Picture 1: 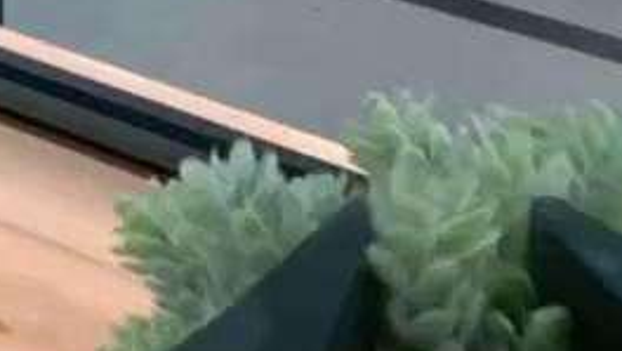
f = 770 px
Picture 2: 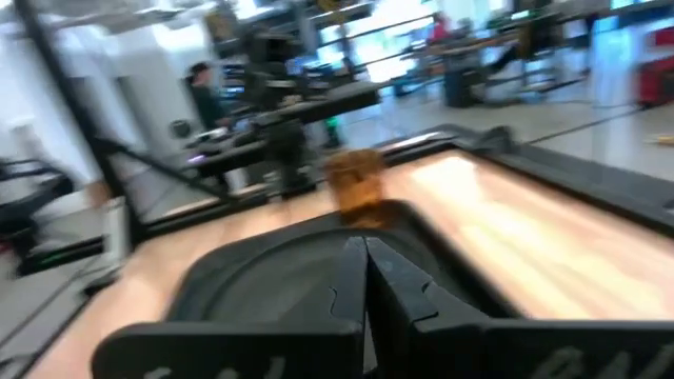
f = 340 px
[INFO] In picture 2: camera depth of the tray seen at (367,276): 8 cm.
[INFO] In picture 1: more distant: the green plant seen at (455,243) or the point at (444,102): The point at (444,102).
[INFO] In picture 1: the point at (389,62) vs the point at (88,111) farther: The point at (389,62).
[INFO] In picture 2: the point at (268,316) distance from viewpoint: 38 cm.
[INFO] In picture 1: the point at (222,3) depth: 157 cm.
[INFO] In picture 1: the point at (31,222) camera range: 27 cm.
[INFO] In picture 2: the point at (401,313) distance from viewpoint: 7 cm.
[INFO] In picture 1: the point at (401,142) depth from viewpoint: 12 cm.
